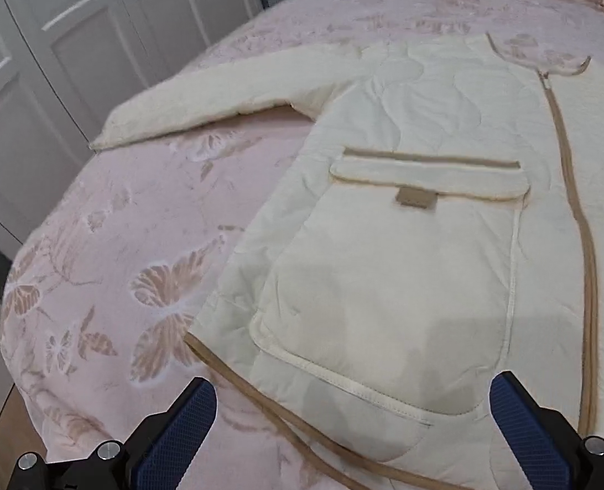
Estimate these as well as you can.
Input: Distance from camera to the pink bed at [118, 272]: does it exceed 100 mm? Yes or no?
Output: yes
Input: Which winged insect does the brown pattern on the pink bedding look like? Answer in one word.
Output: Butterfly
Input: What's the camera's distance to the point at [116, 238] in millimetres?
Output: Depth: 330 mm.
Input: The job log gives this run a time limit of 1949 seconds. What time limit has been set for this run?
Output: 1949 seconds
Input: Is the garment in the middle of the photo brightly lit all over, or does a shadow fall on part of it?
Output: A soft shadow falls across the lower part of it.
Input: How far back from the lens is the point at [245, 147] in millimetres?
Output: 372 mm, roughly.
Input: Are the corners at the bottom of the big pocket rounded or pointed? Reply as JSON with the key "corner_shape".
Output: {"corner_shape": "rounded"}
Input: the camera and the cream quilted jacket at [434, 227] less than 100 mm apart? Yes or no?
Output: no
